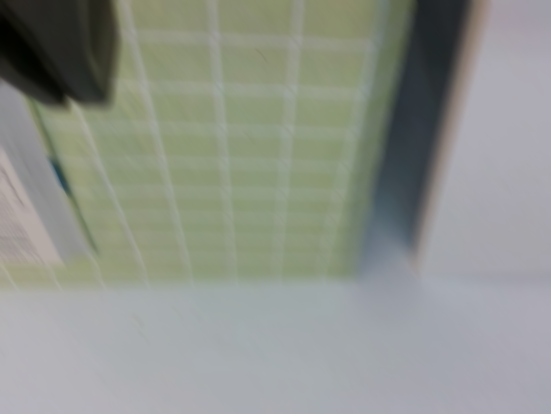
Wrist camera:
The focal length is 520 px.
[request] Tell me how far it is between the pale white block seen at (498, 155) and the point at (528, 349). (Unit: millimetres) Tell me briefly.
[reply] Around 249 millimetres, point to point.
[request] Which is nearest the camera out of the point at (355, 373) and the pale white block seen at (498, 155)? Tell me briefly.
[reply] Should be the pale white block seen at (498, 155).
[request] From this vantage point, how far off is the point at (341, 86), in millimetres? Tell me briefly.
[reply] Maybe 359 millimetres.
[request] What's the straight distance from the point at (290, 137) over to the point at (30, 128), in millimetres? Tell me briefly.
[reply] Looks like 190 millimetres.
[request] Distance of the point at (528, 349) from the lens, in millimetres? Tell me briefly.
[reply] About 559 millimetres.
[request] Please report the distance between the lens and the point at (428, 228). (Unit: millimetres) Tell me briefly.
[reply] The depth is 525 millimetres.
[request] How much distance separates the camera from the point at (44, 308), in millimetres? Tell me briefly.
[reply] Somewhere near 582 millimetres.
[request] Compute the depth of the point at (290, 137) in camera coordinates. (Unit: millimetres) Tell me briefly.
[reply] I'd say 401 millimetres.
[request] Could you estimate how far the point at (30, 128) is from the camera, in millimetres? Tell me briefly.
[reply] Looks like 379 millimetres.
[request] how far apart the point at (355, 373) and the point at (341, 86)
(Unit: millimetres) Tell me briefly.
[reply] It's about 316 millimetres.
